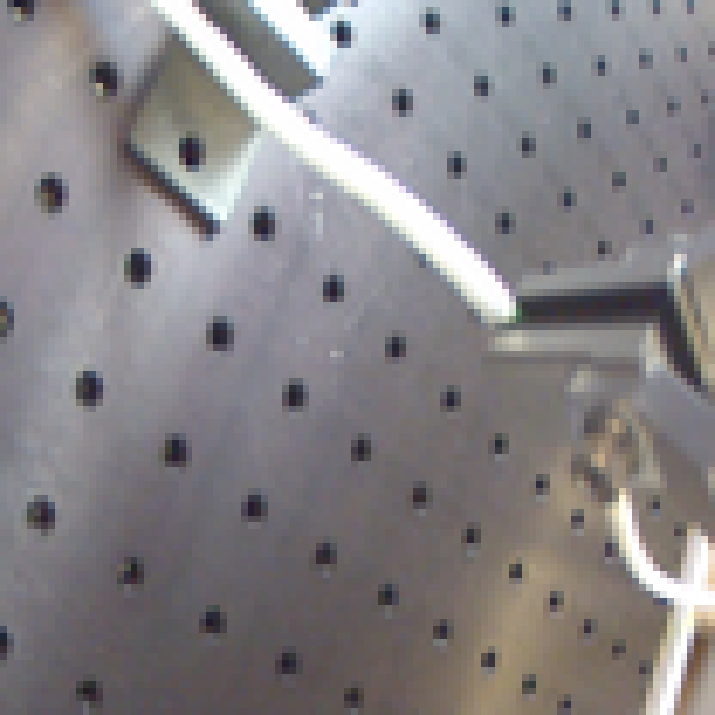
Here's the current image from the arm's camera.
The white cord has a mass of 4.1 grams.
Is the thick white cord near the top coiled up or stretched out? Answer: It is stretched out in a gentle curve.
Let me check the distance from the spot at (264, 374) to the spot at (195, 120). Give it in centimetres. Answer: 5.2 cm
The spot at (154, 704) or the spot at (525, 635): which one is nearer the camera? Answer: The spot at (154, 704)
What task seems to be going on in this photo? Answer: Possibly routing or handling a cable
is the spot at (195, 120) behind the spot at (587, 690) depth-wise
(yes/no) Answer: No
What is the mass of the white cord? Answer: 4.1 grams
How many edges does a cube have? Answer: Twelve
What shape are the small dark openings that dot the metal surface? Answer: They are round.
